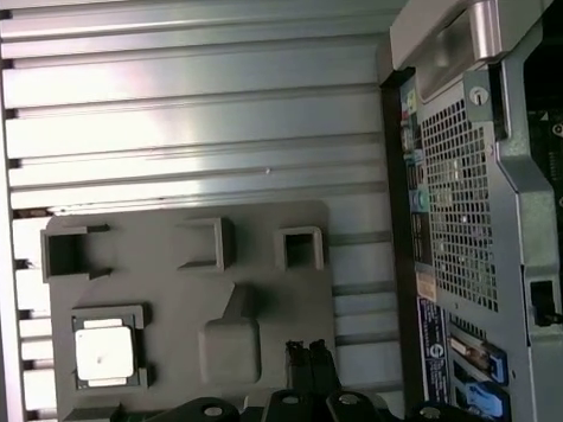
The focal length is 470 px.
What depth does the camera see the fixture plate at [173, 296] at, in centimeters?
36.2 centimeters
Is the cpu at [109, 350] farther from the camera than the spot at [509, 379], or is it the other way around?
The cpu at [109, 350]
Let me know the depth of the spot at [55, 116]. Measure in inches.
14.5 inches
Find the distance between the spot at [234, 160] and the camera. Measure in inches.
14.6 inches
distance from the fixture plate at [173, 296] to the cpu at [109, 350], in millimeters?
60 millimeters
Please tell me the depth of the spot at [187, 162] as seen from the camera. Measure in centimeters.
37.0 centimeters
